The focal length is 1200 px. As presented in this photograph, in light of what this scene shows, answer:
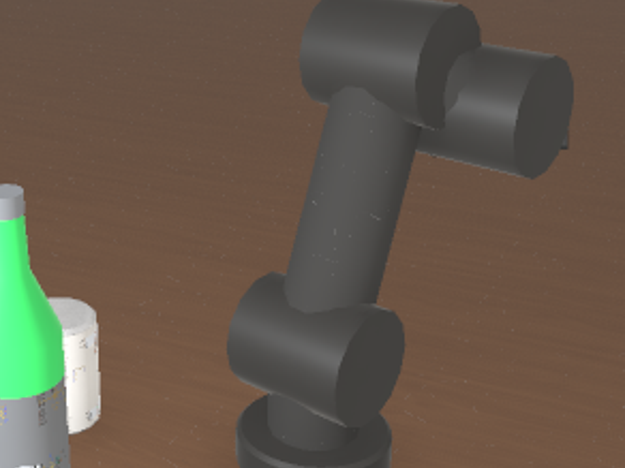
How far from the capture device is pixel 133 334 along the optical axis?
1288 millimetres

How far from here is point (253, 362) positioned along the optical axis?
1024 millimetres

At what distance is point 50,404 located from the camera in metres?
0.897

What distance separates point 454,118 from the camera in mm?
1006

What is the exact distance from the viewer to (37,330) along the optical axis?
87.2 centimetres

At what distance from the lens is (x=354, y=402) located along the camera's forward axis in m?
1.009

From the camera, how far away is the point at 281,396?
1.036 meters

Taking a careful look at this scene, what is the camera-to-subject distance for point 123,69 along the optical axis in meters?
2.242
